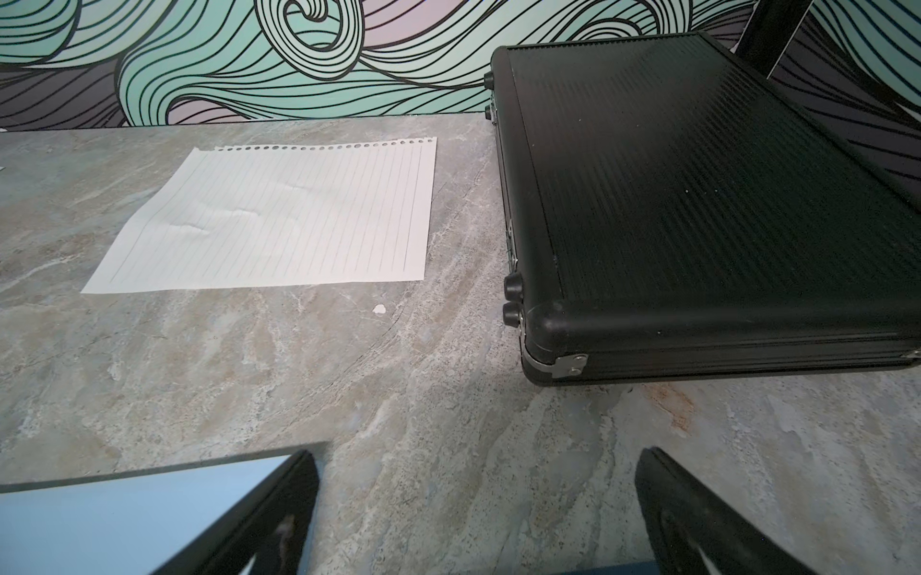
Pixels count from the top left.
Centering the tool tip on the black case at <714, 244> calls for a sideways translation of 4.7in right.
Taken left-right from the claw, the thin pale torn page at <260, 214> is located 6.9in left.
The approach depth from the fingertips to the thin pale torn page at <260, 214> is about 8.0in.
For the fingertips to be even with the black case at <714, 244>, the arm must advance 3.4in.
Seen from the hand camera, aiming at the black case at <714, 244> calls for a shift up.
